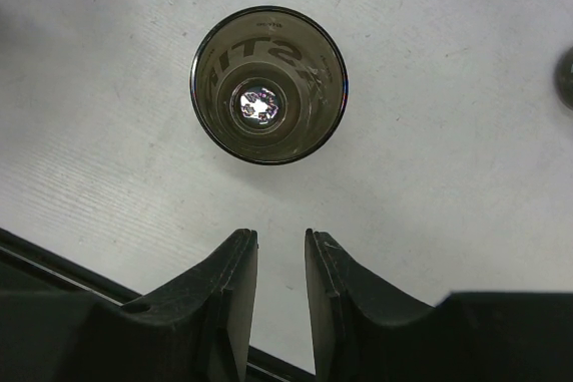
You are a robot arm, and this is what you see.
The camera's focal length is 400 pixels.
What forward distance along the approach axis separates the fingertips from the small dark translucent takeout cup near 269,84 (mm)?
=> 169
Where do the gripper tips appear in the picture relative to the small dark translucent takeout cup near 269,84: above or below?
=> below
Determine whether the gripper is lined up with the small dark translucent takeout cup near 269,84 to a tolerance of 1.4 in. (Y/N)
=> N
